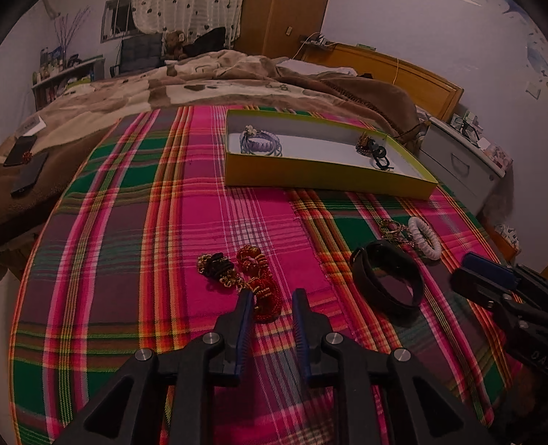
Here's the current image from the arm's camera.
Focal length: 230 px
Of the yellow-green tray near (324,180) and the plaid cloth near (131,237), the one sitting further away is the yellow-green tray.
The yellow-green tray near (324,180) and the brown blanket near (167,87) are 76.5 centimetres apart.
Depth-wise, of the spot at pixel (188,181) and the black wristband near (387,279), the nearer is the black wristband near (387,279).
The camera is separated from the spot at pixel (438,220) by 24.2 centimetres.
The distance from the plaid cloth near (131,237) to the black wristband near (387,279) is 20.2 centimetres.
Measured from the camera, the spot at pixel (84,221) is 14.5 centimetres away.
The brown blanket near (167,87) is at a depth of 64.9 centimetres.
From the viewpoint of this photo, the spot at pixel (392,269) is 16.3 centimetres away.
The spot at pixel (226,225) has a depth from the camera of 17.1 centimetres.
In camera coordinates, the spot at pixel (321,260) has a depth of 16.2 centimetres.
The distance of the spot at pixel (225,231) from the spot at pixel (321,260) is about 7.5 centimetres.
